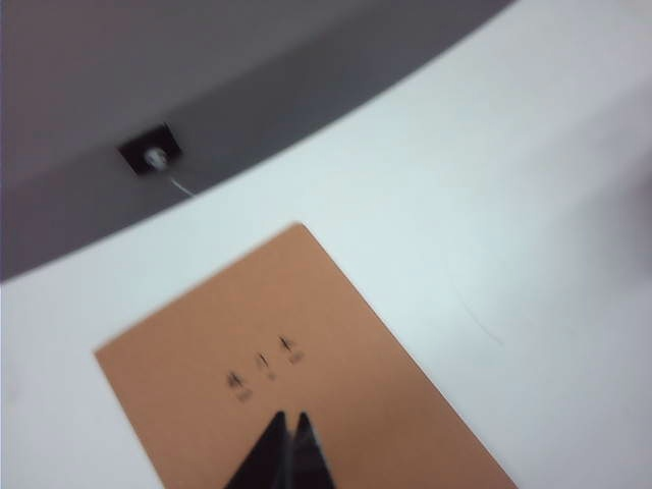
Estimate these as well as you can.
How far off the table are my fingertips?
235 mm
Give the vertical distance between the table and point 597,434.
0 mm
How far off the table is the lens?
337 mm
